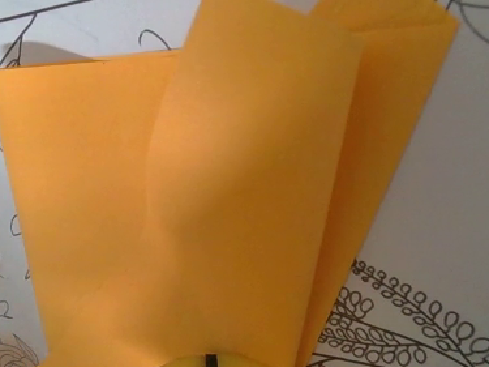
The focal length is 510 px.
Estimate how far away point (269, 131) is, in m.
0.072
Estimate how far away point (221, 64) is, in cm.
7.3
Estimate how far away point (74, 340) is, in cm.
11.5
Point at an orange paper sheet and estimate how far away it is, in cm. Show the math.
Pixel: (197, 187)
Edge pixels: (194, 20), (271, 365)
Size in the image = √((271 − 194)² + (365 − 20)²) = 353 px
Actual size ≈ 5.7 cm
Depth = focal length × actual size ÷ size in the image = 510 × 5.7 ÷ 353 = 8.2 cm
